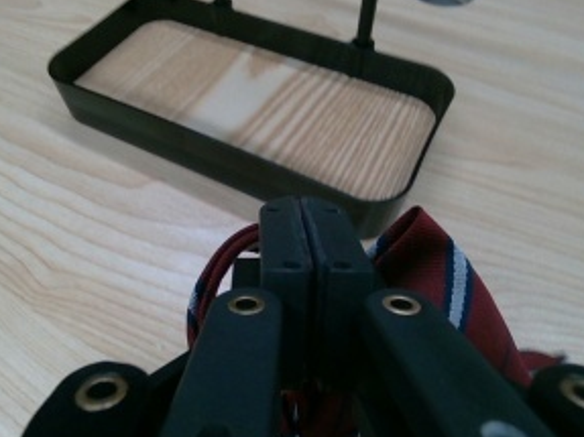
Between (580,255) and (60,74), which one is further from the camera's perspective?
(60,74)

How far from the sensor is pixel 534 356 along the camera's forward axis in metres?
0.17

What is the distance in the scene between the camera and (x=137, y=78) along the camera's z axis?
0.25 m

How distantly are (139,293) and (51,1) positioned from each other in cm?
26.3

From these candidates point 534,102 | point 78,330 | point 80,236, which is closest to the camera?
point 78,330

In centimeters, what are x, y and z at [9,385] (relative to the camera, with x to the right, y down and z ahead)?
(-10.9, 6.5, 16.2)

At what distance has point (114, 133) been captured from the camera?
23.4cm

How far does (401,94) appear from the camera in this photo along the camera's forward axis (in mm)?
248

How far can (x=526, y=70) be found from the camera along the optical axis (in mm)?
279

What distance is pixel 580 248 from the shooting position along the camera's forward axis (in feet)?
0.68

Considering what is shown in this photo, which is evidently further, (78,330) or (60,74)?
(60,74)

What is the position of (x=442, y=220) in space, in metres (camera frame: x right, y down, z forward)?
(0.070, 0.001, 0.212)

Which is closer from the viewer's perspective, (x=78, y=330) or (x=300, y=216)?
(x=300, y=216)

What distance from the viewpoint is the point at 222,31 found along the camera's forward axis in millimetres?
275

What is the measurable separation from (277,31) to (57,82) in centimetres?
12.5

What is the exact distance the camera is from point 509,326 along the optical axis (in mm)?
184

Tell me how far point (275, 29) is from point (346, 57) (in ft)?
0.15

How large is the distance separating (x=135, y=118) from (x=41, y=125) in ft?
0.24

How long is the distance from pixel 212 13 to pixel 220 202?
0.13m

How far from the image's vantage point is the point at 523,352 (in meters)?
0.18

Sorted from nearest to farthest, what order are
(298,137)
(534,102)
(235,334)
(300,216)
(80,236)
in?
(235,334) < (300,216) < (80,236) < (298,137) < (534,102)

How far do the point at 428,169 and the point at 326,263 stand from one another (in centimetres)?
16.5

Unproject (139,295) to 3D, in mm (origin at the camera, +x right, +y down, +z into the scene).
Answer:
(-66, 33, 186)
